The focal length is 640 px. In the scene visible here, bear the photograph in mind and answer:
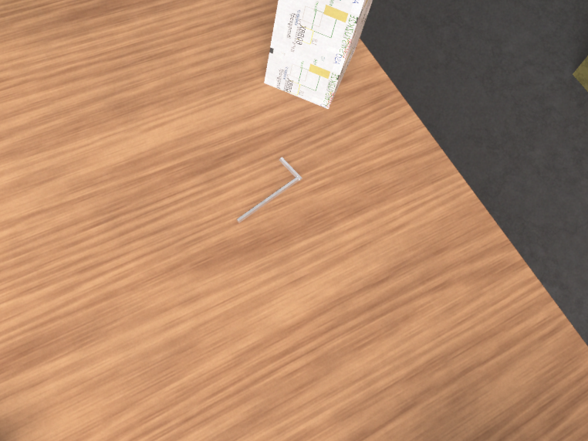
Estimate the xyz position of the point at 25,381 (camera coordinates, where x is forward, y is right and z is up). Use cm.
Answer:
(46.2, -19.4, -11.7)

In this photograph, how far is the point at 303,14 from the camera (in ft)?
1.73

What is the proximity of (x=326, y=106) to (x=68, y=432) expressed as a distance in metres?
0.36

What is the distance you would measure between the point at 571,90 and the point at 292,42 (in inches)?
62.48

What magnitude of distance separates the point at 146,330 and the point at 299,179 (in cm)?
18.8

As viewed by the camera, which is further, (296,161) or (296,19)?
(296,161)

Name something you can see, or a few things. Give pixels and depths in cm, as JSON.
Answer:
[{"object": "hex key", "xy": [275, 194], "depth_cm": 55.9}]

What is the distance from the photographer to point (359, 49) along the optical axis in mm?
657

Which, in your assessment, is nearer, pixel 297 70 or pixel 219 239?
pixel 219 239

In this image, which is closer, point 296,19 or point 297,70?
point 296,19

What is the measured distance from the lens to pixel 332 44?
21.34 inches

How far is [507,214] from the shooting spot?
165.5cm

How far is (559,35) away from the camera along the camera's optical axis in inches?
78.40

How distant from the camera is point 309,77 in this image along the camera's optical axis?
0.59m

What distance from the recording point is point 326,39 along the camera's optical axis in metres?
0.54

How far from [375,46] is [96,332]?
1.54 m

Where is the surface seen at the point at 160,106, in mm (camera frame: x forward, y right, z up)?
(587, -123, 105)

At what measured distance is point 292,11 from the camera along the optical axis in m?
0.53
